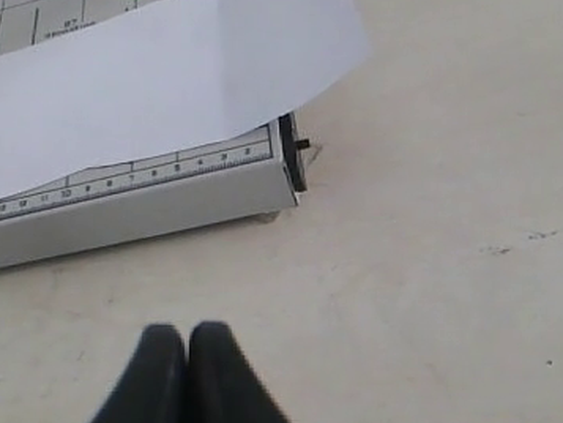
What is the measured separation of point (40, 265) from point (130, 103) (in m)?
0.086

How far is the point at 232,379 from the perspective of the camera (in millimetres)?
99

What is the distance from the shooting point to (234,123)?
32.3 centimetres

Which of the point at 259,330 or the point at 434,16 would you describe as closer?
the point at 259,330

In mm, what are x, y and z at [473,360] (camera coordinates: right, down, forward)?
(66, 51, 287)

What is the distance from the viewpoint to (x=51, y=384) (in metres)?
0.317

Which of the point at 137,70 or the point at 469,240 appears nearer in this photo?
the point at 469,240

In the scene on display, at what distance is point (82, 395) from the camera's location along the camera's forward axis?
1.021 feet

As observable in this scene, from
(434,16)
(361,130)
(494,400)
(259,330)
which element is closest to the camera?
(494,400)

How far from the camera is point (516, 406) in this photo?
10.86 inches

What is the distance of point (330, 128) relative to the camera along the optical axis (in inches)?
14.21

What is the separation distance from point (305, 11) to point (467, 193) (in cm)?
10.2

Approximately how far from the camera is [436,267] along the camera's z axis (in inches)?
12.21

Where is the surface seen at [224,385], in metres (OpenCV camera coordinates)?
(-0.007, 0.021, 0.097)

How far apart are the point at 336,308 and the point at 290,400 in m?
0.040

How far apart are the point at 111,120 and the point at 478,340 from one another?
17.6 cm

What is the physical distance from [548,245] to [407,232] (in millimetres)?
50

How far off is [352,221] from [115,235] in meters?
0.102

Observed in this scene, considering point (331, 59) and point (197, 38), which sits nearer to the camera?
point (331, 59)

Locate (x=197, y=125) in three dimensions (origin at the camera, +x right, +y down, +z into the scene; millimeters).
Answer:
(-35, -37, 328)

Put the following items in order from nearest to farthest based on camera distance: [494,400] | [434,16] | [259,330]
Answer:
[494,400]
[259,330]
[434,16]

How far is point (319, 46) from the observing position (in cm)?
32.2

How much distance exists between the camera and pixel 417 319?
0.300m
